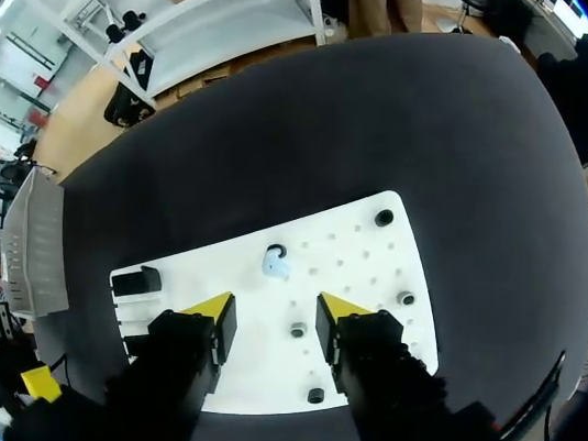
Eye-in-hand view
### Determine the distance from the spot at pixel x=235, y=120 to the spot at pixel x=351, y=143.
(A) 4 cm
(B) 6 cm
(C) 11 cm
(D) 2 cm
(C)

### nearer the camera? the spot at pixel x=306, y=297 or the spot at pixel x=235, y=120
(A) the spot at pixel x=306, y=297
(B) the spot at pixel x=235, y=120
(A)

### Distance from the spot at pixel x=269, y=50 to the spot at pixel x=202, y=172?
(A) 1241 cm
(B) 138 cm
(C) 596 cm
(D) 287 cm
(B)

